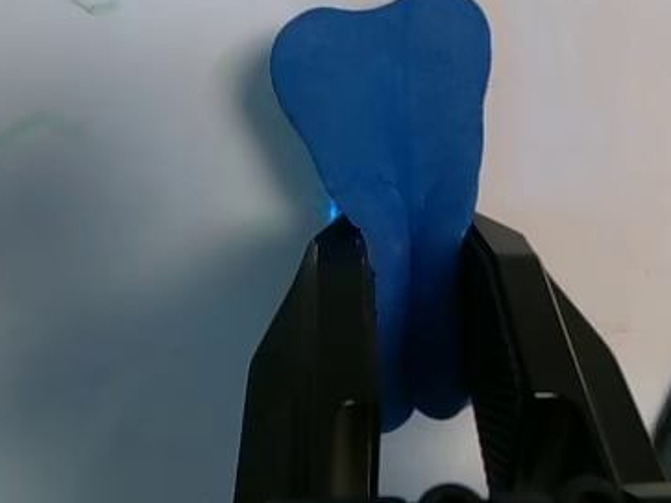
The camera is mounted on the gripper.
Operator: By what amount is pixel 464,24 deeper than pixel 328,439?
Robot: 3.7 centimeters
Operator: Estimate the distance from the camera to the blue eraser at 392,148.
Robot: 11.6 centimeters
Operator: pixel 241,330 vs pixel 455,302, which is further away
Robot: Pixel 241,330
Operator: please estimate depth for pixel 427,398
Robot: 13.0 centimeters
